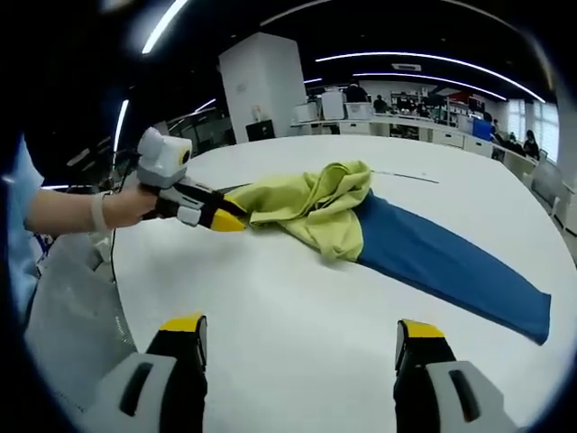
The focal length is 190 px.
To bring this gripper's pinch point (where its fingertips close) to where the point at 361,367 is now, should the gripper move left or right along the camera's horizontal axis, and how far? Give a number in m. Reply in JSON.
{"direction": "right", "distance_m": 0.041}

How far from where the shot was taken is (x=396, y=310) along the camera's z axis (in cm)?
15.1

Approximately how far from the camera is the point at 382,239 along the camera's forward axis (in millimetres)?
226

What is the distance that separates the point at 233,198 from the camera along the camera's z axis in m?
0.311

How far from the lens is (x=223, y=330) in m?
0.167

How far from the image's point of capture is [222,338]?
6.29 inches

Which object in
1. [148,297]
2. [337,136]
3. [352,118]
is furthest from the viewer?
[352,118]

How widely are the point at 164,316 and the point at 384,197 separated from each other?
15.77 inches

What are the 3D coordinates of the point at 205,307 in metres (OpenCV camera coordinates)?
(-0.109, 0.090, 0.194)

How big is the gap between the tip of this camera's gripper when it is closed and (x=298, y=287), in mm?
71

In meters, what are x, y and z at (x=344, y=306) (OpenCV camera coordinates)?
(0.045, 0.072, 0.170)

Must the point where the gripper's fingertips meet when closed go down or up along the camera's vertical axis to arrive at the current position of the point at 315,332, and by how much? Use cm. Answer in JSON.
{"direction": "down", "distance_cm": 3.6}

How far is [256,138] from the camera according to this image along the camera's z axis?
2457 mm

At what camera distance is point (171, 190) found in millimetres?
217

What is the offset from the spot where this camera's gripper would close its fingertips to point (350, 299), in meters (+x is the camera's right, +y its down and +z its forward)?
(0.040, 0.011, 0.047)

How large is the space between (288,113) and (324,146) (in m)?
2.437

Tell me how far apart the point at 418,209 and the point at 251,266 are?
0.276 meters

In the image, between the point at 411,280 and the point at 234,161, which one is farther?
the point at 234,161

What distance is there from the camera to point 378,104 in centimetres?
409.7

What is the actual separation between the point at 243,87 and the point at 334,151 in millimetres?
2844

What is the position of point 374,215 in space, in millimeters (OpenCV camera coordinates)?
(113, -24, 265)

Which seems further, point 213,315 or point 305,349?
point 213,315

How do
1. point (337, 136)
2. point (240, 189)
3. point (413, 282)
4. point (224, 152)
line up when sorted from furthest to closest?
point (224, 152) > point (337, 136) > point (240, 189) > point (413, 282)

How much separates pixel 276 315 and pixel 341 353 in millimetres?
74

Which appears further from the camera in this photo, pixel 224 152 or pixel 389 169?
pixel 224 152

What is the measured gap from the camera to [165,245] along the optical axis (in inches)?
12.55

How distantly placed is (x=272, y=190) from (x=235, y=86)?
10.922 feet
